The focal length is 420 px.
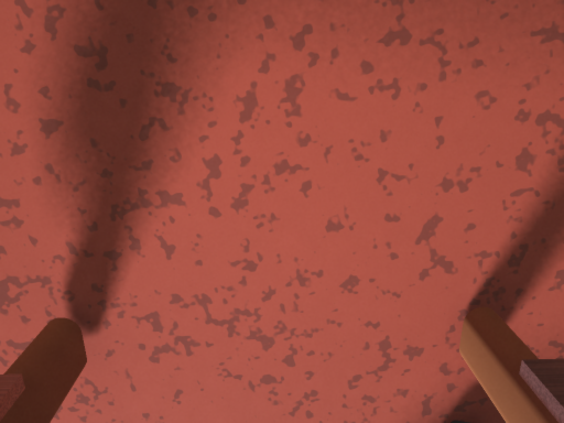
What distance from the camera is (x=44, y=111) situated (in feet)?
0.28

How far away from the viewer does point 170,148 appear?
0.09 m

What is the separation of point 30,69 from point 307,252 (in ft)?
0.22

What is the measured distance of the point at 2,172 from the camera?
88mm

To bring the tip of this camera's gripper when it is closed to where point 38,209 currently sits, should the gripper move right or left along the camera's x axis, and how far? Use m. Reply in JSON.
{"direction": "left", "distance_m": 0.051}

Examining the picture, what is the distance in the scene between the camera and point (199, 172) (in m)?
0.09

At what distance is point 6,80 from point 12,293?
0.05m

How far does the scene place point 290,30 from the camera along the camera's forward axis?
0.08 meters

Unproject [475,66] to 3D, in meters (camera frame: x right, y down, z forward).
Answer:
(0.037, -0.028, 0.081)

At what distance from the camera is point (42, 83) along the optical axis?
8.3cm

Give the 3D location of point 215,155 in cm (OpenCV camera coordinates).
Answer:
(-1.4, -1.2, 8.7)

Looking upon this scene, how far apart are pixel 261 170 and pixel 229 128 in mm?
11

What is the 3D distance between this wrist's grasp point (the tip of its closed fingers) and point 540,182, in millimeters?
67

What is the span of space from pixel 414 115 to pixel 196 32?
0.149 feet

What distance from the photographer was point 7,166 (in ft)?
0.29

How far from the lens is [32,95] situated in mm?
83

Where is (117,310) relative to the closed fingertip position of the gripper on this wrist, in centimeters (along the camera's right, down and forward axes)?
(-3.7, -0.7, 0.1)

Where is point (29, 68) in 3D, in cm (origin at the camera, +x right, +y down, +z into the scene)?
(-4.9, -2.8, 8.2)

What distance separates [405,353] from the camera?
0.332ft

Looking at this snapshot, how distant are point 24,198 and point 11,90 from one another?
0.073 feet
